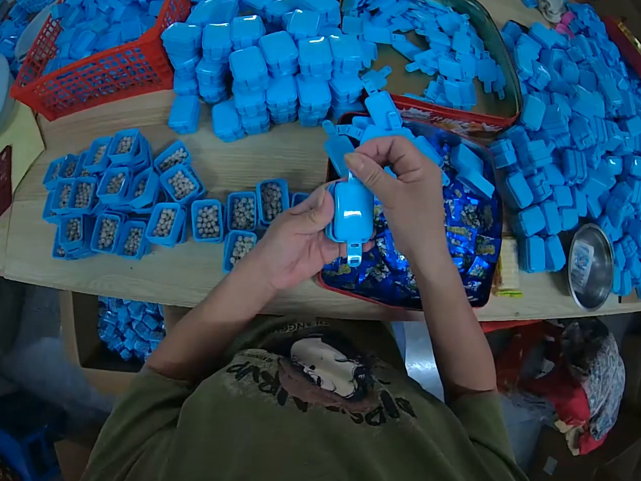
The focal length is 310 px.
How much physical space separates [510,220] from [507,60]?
32.4cm

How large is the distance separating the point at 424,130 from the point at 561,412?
2.921 feet

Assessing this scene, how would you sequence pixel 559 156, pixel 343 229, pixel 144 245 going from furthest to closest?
pixel 559 156 > pixel 144 245 > pixel 343 229

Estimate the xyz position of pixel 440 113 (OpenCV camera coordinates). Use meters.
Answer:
(0.191, -0.206, 0.438)

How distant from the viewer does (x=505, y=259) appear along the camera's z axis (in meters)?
0.435

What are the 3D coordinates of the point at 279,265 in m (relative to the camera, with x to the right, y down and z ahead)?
(-0.041, 0.025, 0.303)

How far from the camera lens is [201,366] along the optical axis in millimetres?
320

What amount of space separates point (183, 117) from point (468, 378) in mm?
525

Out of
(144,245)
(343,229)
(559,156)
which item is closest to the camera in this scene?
(343,229)

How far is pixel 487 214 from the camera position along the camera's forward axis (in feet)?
1.337

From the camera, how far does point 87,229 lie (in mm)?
374

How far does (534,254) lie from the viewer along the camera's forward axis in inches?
16.43

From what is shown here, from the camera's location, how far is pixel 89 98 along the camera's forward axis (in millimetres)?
435

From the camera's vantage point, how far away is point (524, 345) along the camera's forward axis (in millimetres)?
973

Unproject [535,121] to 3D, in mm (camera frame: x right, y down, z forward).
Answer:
(372, -213, 411)

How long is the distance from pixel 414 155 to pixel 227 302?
9.16 inches

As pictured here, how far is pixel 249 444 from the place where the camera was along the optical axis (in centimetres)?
18.4

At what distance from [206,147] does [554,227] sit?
60.7 cm

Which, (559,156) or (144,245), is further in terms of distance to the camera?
(559,156)

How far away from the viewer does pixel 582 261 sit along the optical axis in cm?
45.3

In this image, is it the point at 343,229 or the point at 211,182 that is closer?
the point at 343,229

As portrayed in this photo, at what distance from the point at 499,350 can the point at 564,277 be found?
775 mm
